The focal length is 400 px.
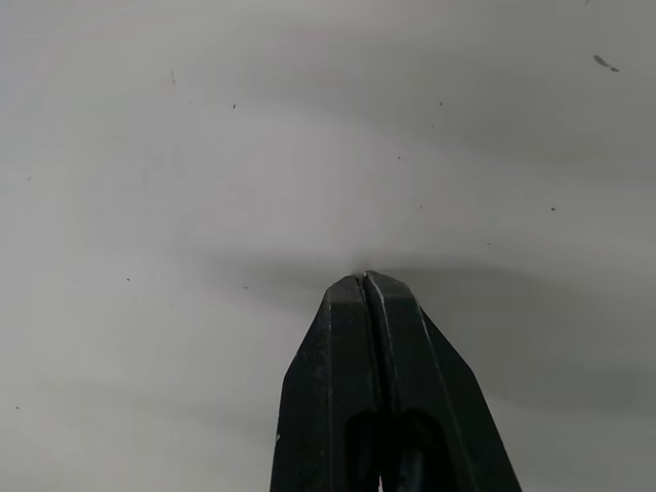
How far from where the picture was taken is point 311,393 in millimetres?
62

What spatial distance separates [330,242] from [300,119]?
3.3cm

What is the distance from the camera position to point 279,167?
0.350ft

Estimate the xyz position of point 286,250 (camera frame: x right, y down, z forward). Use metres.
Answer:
(-0.012, 0.001, 0.111)

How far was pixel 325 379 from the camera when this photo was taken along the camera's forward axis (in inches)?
2.47

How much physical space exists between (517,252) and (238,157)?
0.257 ft

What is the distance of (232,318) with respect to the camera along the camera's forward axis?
11.9 cm

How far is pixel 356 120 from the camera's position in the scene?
101 mm

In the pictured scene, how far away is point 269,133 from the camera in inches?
4.13

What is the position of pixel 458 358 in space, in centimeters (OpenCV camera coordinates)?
(2.2, 1.9, 6.9)

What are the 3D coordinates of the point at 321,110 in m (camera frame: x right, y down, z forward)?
(-0.002, -0.035, 0.102)

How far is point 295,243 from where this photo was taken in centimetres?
11.1

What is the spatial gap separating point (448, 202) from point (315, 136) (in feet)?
0.126

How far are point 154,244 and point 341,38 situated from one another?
7.7 centimetres

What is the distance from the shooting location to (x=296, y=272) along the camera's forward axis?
4.41 inches

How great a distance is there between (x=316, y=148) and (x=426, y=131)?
0.028 m

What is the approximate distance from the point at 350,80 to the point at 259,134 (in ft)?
0.089

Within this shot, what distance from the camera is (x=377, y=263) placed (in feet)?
0.357
